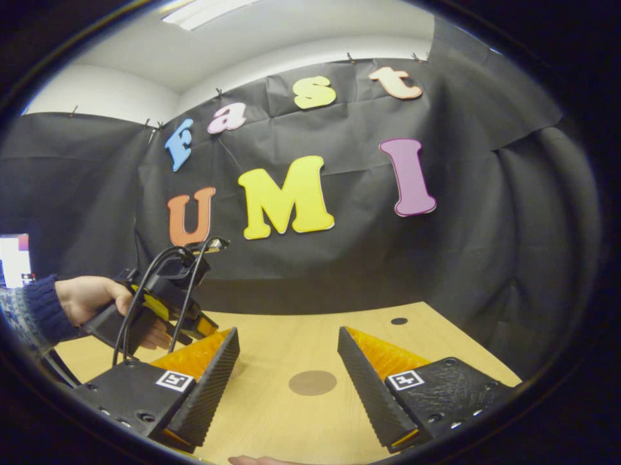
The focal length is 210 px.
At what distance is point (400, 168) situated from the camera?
624 millimetres

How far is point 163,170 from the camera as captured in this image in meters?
1.01

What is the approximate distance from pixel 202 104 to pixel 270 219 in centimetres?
111.0

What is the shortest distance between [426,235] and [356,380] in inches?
25.14

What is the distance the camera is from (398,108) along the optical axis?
640 millimetres

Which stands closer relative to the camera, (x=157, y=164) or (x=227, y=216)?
(x=227, y=216)

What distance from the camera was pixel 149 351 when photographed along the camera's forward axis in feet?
1.20

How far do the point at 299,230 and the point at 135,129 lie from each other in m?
1.63

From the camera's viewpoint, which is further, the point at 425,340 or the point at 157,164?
the point at 157,164

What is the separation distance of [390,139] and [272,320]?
0.85 metres

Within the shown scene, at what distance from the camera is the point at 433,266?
2.011 ft

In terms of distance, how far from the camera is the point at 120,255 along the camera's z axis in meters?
0.87

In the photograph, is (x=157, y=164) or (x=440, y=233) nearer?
(x=440, y=233)

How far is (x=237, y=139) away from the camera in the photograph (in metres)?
0.86

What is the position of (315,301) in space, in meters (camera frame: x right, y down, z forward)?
(0.023, 0.278, 0.708)

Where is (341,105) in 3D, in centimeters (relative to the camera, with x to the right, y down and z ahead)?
(14.9, -61.8, 73.5)

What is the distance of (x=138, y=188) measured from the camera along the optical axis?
3.403ft
